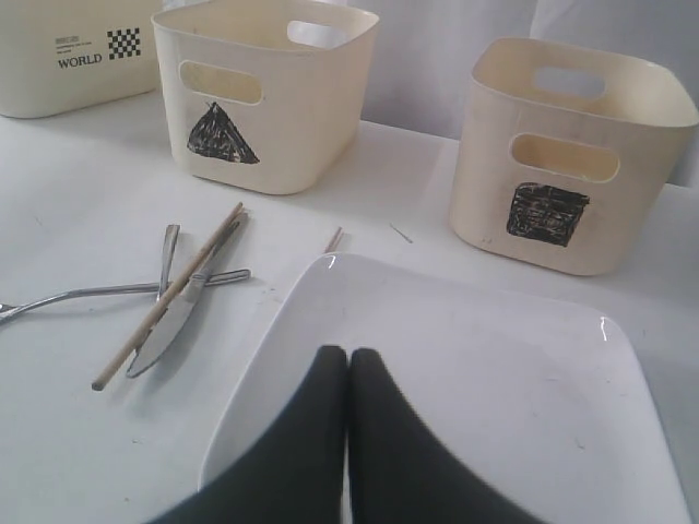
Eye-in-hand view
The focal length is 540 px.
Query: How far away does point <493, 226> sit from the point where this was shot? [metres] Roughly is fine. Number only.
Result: 0.47
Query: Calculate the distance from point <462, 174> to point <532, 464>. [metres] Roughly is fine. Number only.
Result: 0.24
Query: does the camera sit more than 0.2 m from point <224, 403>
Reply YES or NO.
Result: YES
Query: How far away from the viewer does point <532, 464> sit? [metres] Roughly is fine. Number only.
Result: 0.30
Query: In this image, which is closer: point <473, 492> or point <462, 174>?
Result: point <473, 492>
